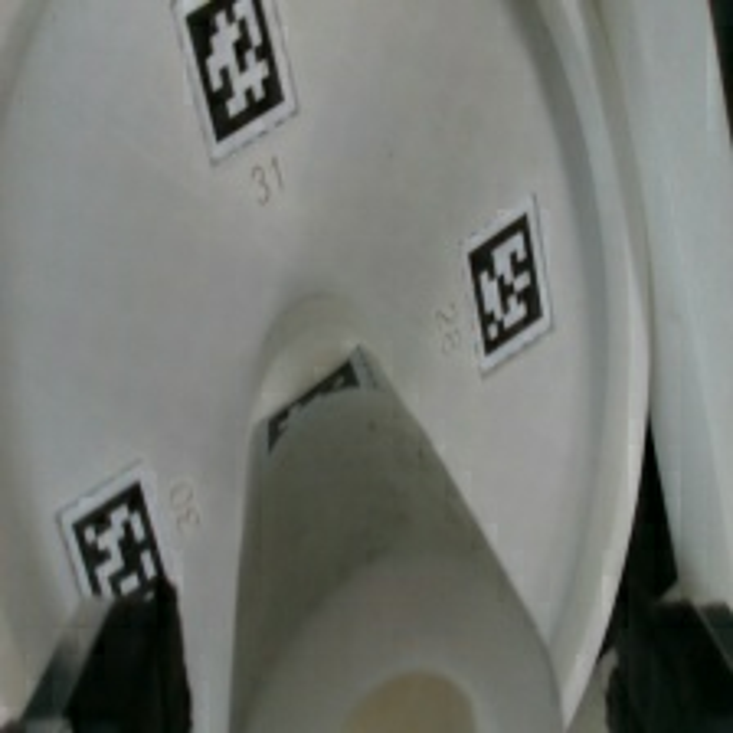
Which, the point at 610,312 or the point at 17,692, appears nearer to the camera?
the point at 17,692

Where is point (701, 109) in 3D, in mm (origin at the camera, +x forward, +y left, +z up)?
(143, -91, 39)

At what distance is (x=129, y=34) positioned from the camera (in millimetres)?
136

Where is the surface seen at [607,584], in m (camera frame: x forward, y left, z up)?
(0.169, -0.077, -0.041)

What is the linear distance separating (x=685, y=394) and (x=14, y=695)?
0.665 feet

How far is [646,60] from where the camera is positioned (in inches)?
5.68

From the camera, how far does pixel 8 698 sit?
5.55 inches

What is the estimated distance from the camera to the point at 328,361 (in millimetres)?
126

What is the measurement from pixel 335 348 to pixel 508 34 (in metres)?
0.08

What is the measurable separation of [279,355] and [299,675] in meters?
0.07

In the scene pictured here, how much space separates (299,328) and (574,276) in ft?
0.29

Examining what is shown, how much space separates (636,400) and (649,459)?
26mm

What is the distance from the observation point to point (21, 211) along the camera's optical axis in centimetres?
13.6

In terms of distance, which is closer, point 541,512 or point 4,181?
point 4,181

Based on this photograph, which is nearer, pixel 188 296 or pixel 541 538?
pixel 188 296

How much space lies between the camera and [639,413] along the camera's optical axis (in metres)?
0.16

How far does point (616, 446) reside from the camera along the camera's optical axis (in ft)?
0.55

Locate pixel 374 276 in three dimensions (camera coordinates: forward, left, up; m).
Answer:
(0.155, -0.001, 0.014)

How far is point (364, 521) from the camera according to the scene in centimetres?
6.5

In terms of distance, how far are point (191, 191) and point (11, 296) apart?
0.05m

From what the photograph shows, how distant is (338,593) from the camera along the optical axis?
0.06 m
